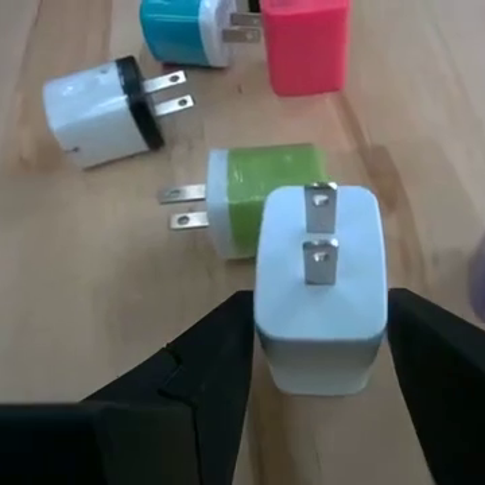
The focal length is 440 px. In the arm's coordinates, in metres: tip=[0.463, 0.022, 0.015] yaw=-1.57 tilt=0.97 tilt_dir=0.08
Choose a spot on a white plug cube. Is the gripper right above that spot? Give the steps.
White plug cube: pixel (318, 288)
Where the gripper would land: (333, 314)
Gap right in the image ≈ -0.002 m
Gap up in the image ≈ -0.003 m
Image right, in the arm's axes = (cos(yaw), sin(yaw)) = (cos(-1.57), sin(-1.57)) = (0.001, -1.000)
Image up, in the arm's axes = (-sin(yaw), cos(yaw)) = (1.000, 0.001)
Move = gap right × image right + gap up × image up = -0.002 × (0.001, -1.000) + (-0.003) × (1.000, 0.001) = (-0.003, 0.002) m
Target = tip + move = (0.463, 0.022) + (-0.003, 0.002) = (0.460, 0.024) m
Length of the move = √((-0.003)² + 0.002²) = 0.004 m
Lined up (within 0.02 m)? 0.004 < 0.02, so yes
